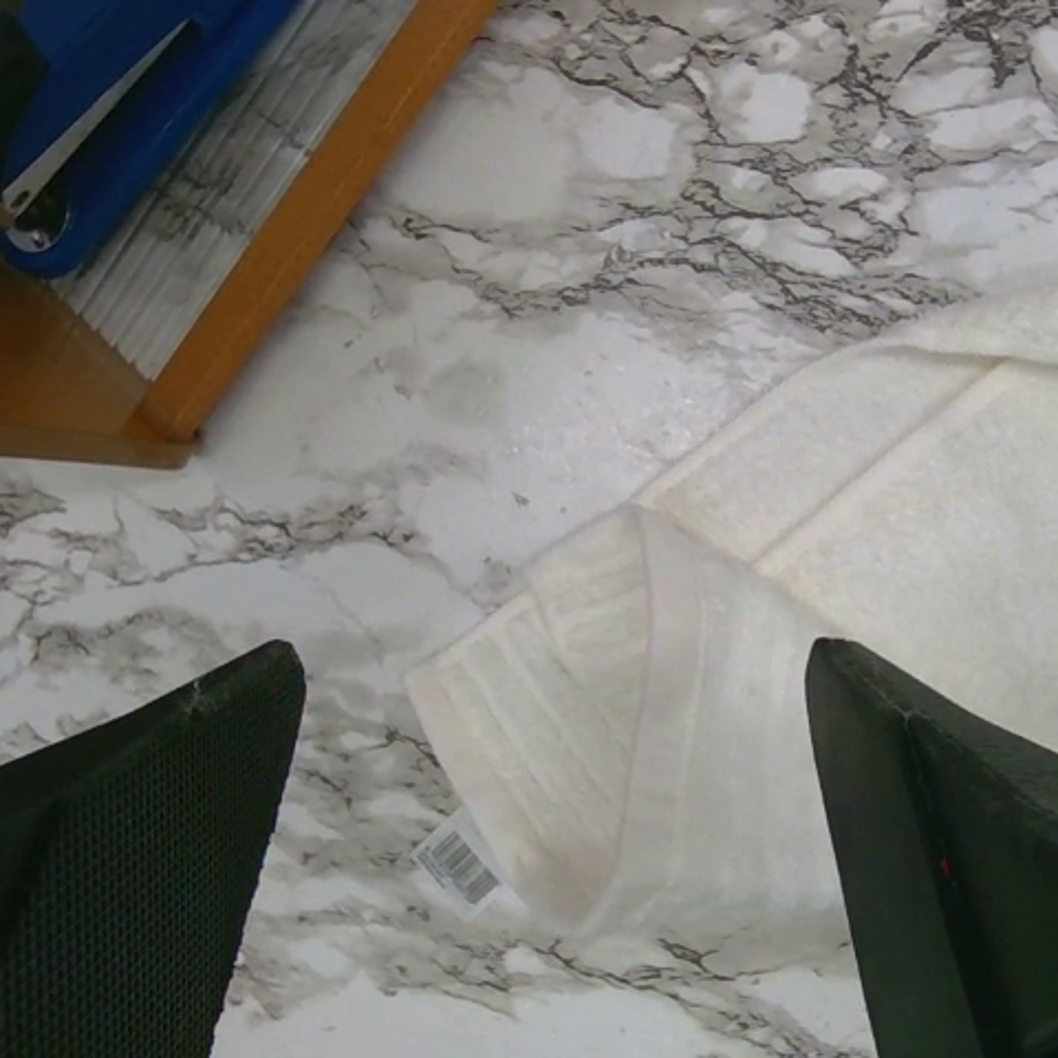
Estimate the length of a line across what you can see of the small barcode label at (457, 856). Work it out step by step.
True span ≈ 2.7 cm
Edge pixels: (435, 832), (492, 894)
Span in pixels = √((492 − 435)² + (894 − 832)²) = 84 px
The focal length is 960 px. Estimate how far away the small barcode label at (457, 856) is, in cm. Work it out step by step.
Depth = focal length × true span / span in pixels = 960 × 2.7 / 84 = 30.9 cm
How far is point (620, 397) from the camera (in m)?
0.295
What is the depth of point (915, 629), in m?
0.274
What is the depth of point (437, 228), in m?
0.310
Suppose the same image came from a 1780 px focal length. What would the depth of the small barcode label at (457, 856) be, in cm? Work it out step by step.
Depth = focal length × true span / span in pixels = 1780 × 2.7 / 84 = 57.2 cm
